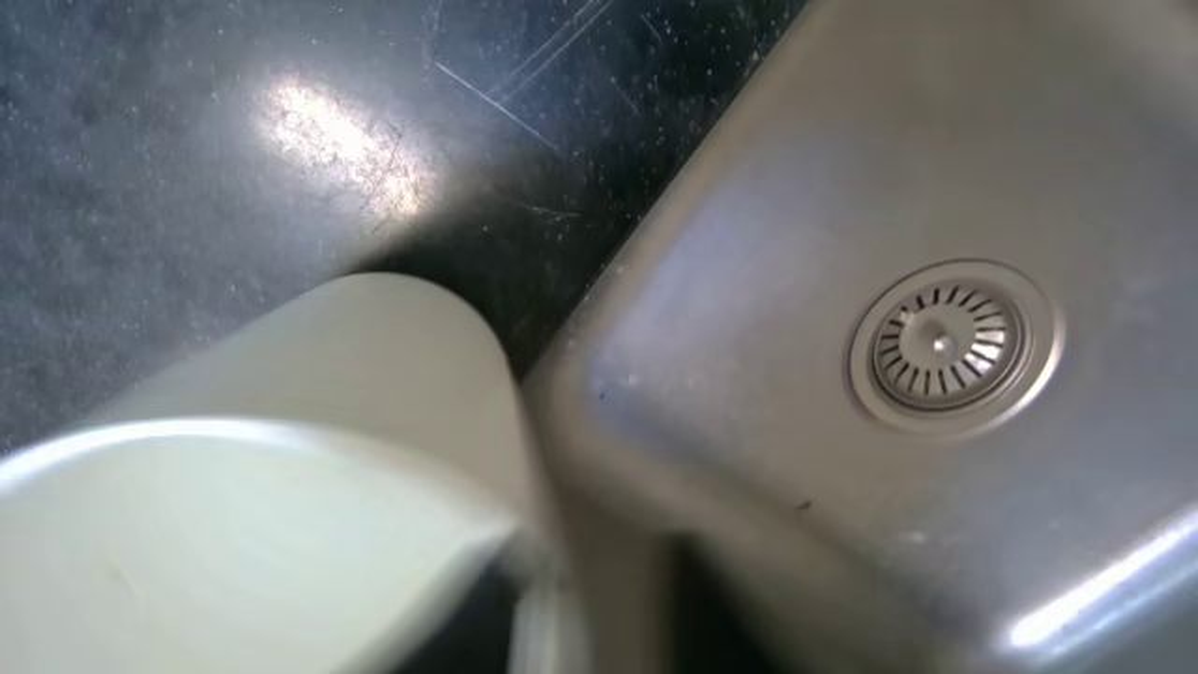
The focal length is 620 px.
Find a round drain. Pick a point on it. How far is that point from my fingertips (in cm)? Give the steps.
Where the fingertips would meet: pixel (598, 560), depth ≈ 9.7 cm
Round drain: pixel (955, 349), depth ≈ 16.4 cm
Ahead = object depth − fingertip depth = 16.4 − 9.7 = 6.7 cm
Right of the fingertips ≈ 9.6 cm
Down from the fingertips ≈ -3.3 cm
Total distance = √(ahead² + right² + down²) = √(6.7² + 9.6² + (-3.3)²) = 12.2 cm
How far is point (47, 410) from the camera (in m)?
0.170
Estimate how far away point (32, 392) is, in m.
0.167
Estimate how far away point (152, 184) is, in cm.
14.0
